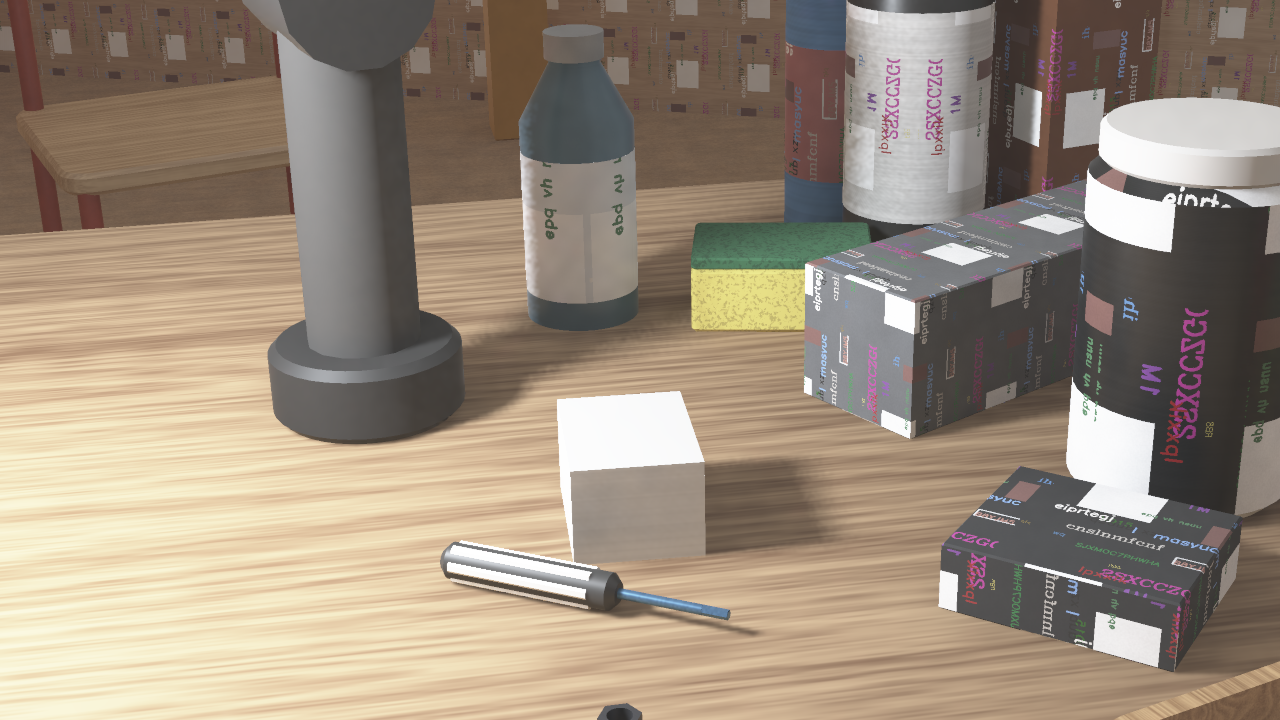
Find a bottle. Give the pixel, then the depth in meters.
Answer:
[578,189], 0.884 meters

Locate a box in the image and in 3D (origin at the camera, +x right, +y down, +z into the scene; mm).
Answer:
[1092, 566], at (157, 72, 621)

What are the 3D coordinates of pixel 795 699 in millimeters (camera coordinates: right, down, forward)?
(52, 113, 596)

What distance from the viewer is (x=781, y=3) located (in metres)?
4.167

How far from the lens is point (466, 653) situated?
628mm

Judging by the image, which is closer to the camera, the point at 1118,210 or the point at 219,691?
the point at 219,691

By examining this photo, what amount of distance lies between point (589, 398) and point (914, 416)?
148 mm

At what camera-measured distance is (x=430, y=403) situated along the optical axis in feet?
2.610

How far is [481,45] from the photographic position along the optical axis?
14.578 ft

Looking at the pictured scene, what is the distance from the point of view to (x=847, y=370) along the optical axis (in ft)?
2.636

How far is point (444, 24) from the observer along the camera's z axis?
14.611 ft

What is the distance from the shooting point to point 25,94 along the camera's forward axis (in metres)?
2.609

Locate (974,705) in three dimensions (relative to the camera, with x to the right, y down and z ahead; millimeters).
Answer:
(110, 114, 591)

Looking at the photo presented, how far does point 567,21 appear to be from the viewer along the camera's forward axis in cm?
434.9

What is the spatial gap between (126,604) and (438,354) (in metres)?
0.191

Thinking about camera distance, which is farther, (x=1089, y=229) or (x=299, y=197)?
(x=299, y=197)

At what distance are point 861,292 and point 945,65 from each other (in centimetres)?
17.8

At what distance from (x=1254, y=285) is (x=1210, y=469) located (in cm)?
7.5

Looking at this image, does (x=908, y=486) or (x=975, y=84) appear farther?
(x=975, y=84)
